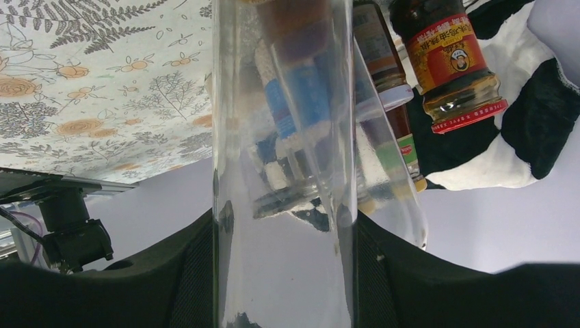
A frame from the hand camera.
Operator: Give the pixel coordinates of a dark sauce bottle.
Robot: (448,61)
